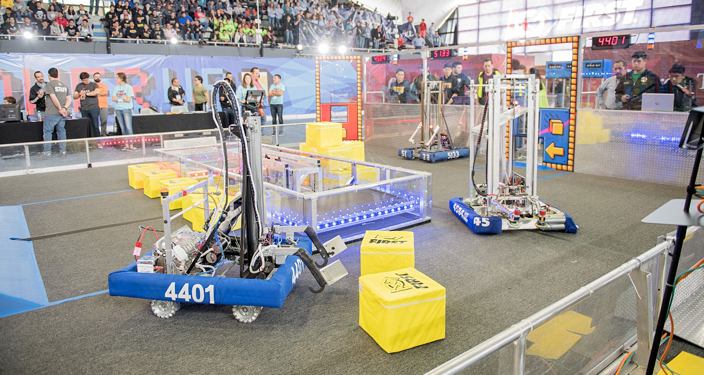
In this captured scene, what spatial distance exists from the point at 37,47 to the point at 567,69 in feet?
45.4

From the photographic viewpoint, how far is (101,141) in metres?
10.5

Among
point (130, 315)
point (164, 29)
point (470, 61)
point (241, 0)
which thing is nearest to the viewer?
point (130, 315)

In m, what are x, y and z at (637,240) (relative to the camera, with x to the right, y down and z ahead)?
(3.00, 0.56, 5.34)

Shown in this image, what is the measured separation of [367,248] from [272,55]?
15.2 metres

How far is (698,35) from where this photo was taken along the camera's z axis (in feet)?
25.1

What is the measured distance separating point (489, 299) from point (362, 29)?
58.3ft

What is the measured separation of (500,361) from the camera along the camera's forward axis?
2039mm

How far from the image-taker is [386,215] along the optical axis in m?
6.12

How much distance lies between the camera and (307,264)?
3922 millimetres

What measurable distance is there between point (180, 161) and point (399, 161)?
457 cm

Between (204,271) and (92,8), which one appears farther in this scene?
(92,8)

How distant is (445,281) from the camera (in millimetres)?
4414

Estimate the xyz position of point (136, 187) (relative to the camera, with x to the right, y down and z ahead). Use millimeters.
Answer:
(-3605, 3, 8500)

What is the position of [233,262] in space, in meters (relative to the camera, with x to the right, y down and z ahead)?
(-1.07, 0.68, 4.60)

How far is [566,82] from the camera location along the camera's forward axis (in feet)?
31.8

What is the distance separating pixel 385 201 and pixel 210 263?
248 centimetres

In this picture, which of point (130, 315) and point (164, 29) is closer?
point (130, 315)

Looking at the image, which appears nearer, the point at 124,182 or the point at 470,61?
the point at 124,182

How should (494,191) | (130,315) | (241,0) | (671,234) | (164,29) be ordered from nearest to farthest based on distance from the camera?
(671,234) < (130,315) < (494,191) < (164,29) < (241,0)

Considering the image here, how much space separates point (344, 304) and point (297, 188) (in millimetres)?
2592

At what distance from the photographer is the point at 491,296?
409 cm

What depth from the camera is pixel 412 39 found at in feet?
73.7
